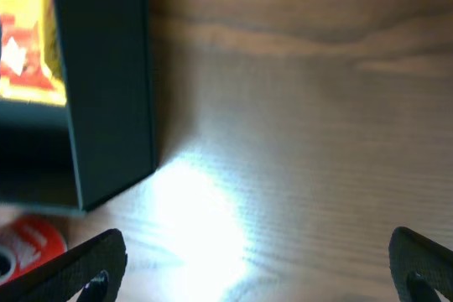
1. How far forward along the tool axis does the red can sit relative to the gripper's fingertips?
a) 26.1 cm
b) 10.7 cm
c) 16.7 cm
b
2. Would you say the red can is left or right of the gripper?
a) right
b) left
b
